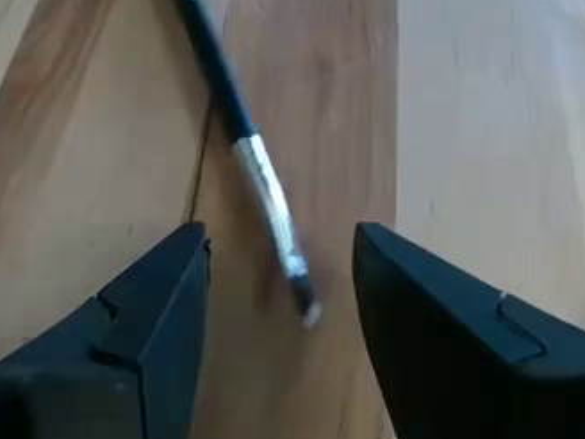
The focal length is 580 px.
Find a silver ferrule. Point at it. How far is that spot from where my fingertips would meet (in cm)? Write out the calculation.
Where the fingertips would meet: at (291, 245), depth: about 10.9 cm
Silver ferrule: at (248, 147), depth: about 11.7 cm
Forward = object depth - fingertip depth = 11.7 - 10.9 = 0.8 cm
Right of the fingertips: about -0.8 cm
Down from the fingertips: about -1.8 cm
Distance = sqrt(forward^2 + right^2 + down^2) = sqrt(0.8^2 + (-0.8)^2 + (-1.8)^2) = 2.1 cm
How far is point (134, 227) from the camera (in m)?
0.11
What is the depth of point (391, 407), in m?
0.09
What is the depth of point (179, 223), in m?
0.11
